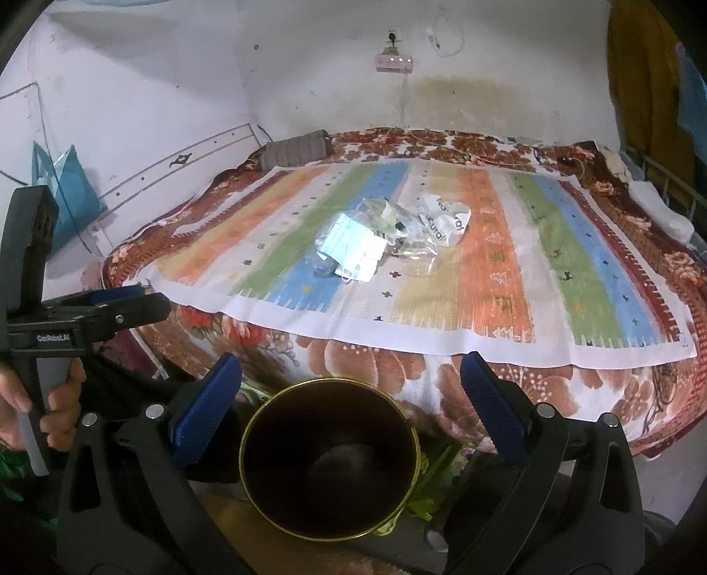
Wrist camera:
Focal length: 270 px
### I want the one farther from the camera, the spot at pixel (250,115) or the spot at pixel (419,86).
spot at pixel (250,115)

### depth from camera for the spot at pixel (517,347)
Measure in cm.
31.7

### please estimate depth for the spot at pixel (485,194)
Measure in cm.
70.8

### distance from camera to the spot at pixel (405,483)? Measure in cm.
26.6

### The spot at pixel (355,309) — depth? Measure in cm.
41.7

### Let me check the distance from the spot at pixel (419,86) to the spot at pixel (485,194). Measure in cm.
77.7

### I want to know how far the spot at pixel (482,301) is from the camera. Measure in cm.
39.1

